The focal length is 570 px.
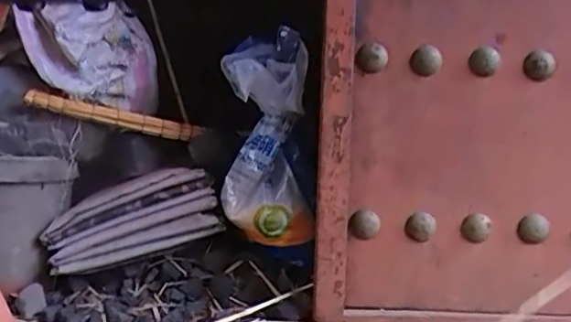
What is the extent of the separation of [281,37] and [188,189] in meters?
0.442

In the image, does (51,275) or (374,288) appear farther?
(51,275)

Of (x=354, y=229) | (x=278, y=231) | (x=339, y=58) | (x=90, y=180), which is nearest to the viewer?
(x=339, y=58)

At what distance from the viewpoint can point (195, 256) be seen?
4.641 feet

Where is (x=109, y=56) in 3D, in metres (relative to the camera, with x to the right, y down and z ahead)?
(-0.453, -0.270, 1.471)

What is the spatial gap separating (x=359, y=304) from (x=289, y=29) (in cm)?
67.1

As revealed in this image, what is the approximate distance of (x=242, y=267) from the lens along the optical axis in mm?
1368

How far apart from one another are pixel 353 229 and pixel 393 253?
10.5 cm

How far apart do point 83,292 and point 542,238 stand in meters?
1.051

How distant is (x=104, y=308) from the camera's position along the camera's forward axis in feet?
4.213

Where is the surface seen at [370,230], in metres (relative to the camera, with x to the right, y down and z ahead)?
(0.180, 0.147, 1.219)

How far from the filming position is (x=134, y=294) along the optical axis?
1362 millimetres

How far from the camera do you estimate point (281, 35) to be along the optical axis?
141.0 centimetres

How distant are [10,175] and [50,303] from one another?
1.064 feet

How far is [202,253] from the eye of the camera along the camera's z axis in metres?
1.410

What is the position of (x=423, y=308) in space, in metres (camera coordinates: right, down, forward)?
(0.295, 0.317, 1.225)

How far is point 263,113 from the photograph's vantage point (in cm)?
145.0

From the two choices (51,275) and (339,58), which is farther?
(51,275)

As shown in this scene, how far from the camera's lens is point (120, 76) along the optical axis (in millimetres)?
1474

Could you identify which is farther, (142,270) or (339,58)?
(142,270)

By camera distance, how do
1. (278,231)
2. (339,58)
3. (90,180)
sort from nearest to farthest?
(339,58) < (278,231) < (90,180)

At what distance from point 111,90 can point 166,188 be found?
296mm

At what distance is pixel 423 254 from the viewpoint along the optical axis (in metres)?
1.244
